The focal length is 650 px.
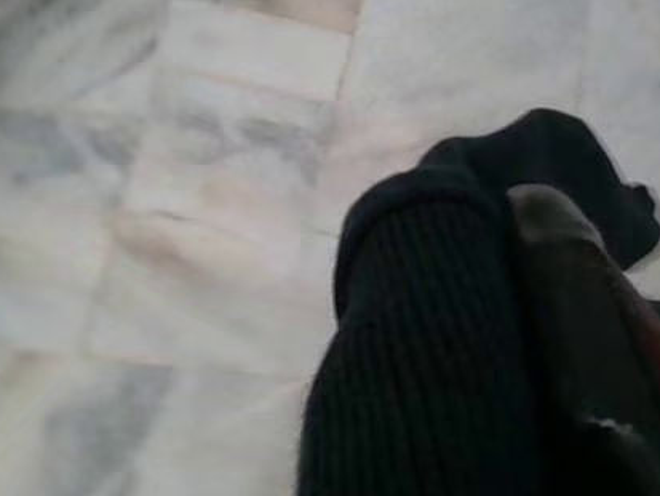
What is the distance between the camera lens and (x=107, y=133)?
930 mm

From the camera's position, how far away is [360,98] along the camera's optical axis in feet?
2.820

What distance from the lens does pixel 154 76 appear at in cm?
94.2

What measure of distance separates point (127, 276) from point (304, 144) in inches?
11.39

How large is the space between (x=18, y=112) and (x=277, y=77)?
395 millimetres

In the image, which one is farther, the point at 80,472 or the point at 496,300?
the point at 80,472

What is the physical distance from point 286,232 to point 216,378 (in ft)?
0.655

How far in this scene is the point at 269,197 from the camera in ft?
2.792

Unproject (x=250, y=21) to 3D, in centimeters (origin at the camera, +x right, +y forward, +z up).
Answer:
(-11.3, 93.2, 32.7)

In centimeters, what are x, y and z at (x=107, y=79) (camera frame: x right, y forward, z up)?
(-32.1, 95.7, 24.7)

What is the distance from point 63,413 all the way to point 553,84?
0.755 m

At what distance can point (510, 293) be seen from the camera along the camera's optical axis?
0.216ft

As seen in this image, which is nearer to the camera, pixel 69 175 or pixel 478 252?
pixel 478 252

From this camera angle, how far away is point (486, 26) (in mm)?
852

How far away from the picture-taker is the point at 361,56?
0.876 metres

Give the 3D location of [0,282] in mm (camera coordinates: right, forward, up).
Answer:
(-442, 903, -45)

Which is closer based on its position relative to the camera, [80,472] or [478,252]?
[478,252]

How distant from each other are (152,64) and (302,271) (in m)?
0.392

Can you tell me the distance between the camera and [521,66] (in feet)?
2.717

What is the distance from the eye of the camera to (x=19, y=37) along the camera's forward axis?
1.019 m

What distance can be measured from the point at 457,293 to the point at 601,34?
0.881m
